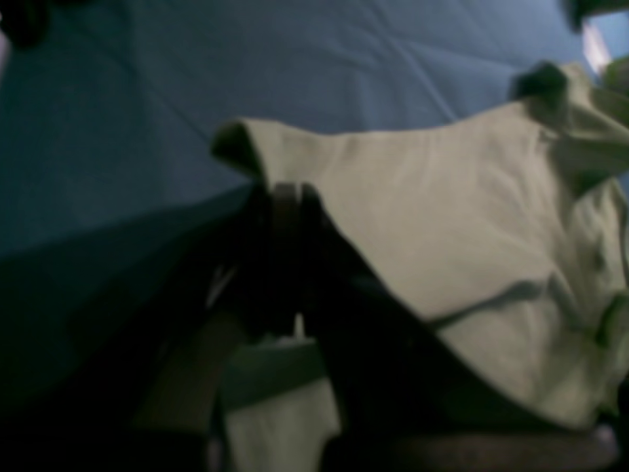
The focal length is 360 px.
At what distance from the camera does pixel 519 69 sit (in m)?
0.40

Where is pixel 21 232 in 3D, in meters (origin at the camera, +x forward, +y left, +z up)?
(0.115, 0.102, 0.001)

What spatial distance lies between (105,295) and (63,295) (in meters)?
0.01

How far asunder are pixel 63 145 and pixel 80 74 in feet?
0.10

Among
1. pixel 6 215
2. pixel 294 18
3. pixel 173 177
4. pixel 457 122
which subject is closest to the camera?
pixel 6 215

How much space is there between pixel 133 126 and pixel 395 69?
0.19m

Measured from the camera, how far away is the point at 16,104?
11.7 cm

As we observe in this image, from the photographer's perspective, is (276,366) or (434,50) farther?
(434,50)

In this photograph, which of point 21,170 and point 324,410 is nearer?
point 21,170

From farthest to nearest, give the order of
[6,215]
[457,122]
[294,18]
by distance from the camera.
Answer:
[457,122] > [294,18] > [6,215]

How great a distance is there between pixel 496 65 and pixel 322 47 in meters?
0.24

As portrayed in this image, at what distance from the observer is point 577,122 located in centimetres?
38.0

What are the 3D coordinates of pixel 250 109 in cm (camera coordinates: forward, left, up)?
(18.0, 3.3, 6.5)

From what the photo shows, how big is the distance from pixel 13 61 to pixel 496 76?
38.6 centimetres

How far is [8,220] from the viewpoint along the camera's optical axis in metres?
0.11

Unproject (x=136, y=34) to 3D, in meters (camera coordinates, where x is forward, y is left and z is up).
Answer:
(0.147, 0.077, 0.087)

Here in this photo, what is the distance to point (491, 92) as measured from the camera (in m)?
0.35

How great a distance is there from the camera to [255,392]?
163mm

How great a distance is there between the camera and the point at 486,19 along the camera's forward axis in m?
0.36

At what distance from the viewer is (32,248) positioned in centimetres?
11.6

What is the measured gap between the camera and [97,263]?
12.9 cm

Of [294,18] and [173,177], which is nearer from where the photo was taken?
[173,177]
